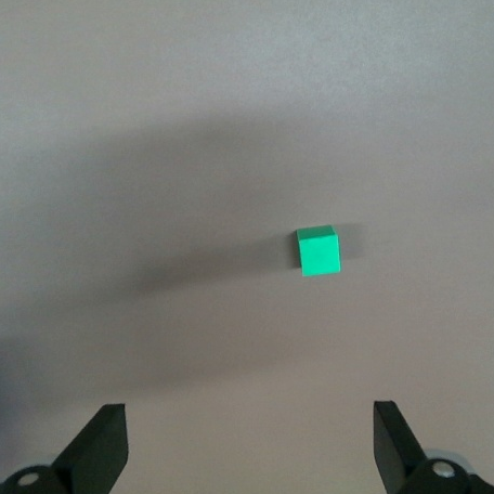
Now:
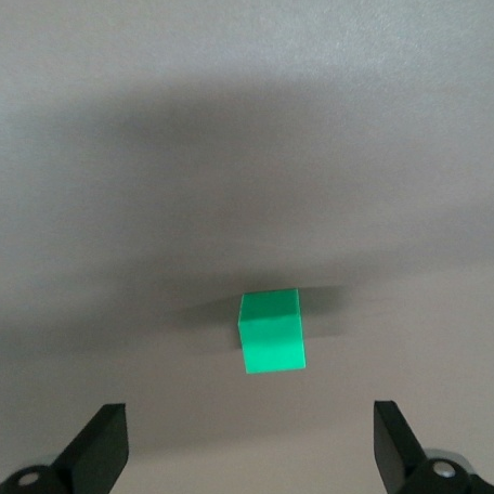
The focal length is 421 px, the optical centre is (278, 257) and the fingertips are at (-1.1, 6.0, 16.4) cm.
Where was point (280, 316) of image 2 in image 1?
[324, 236]
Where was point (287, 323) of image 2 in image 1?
[329, 240]
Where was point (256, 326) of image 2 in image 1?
[309, 243]
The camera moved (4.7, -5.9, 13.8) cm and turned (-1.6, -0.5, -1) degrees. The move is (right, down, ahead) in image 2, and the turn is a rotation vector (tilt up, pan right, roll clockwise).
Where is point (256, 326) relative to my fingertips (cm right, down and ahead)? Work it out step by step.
Same point in image 1: (309, 243)
Lens distortion: small
Without the rotation = (309, 243) rotated by (1.6, 0.5, 1) degrees = (313, 232)
Parallax in y = 232 - 326 = -94 px
Pixels from centre = 232 - 257 = -25 px
Depth = (focal length * move down - pixels from centre * move ahead) / parallax = (421 * (-5.9) - (-25) * 13.8) / (-94) = (-2483.9 - (-345)) / (-94) = -2138.9 / (-94) = 22.8 cm
Right of the camera = (x - centre x) * depth / focal length = (256 - 278) * 22.8 / 421 = -1.2 cm
Down from the camera = (y - centre y) * depth / focal length = (326 - 257) * 22.8 / 421 = 3.7 cm
From the fingertips = (right, down, depth) - fingertips = (-1.2, 3.7, 22.8) - (-1.1, 6.0, 16.4) = (-0.1, -2.3, 6.4) cm
Between the fingers? no
